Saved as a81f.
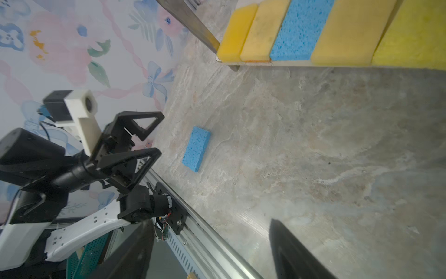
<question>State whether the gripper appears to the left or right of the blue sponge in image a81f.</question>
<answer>left</answer>
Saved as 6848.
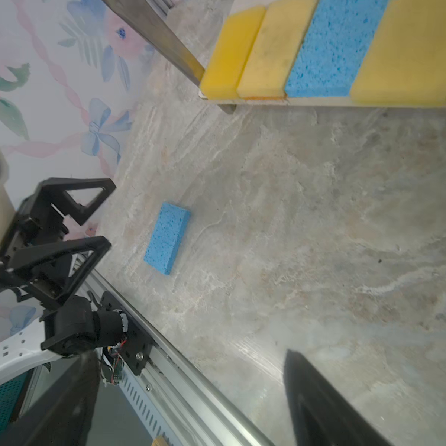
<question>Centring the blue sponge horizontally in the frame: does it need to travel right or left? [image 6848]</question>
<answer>left</answer>
